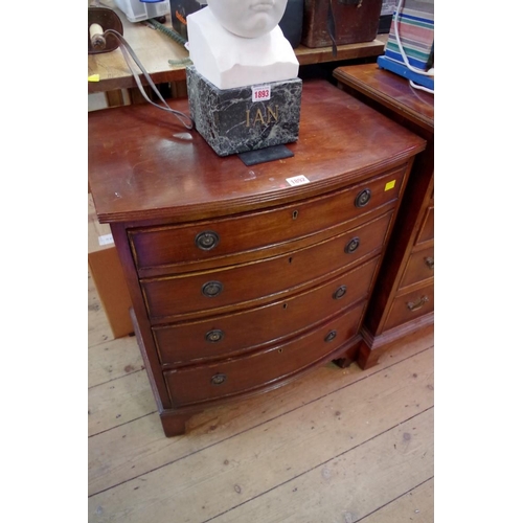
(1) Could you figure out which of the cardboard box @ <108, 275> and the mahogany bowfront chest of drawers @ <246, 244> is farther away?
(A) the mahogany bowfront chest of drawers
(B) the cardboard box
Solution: (B) the cardboard box
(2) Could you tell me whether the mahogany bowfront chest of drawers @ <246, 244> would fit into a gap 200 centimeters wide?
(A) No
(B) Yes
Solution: (B) Yes
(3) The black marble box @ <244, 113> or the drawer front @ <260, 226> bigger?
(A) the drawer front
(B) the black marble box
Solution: (A) the drawer front
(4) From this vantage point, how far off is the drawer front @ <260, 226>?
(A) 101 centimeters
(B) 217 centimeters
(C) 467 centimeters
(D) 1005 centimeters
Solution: (A) 101 centimeters
